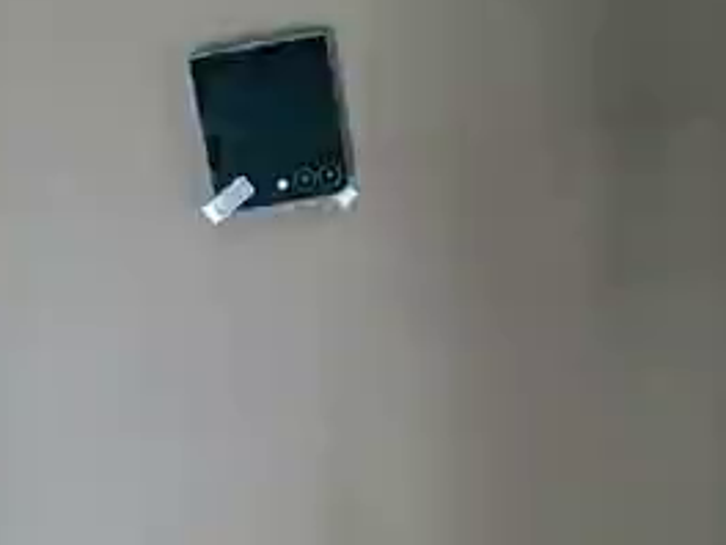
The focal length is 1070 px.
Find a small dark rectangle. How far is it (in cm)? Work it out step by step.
Position in the image: (262, 89)
Edges: (259, 39), (285, 202)
Span in the image = sqrt((285 - 259)**2 + (202 - 39)**2) = 165 px
Physical span ~ 8.4 cm
Distance = focal length * physical span / span in the image = 1070 * 8.4 / 165 = 54.5 cm
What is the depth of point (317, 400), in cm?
58.7
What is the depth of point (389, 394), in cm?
58.6
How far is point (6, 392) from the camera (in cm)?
58.7
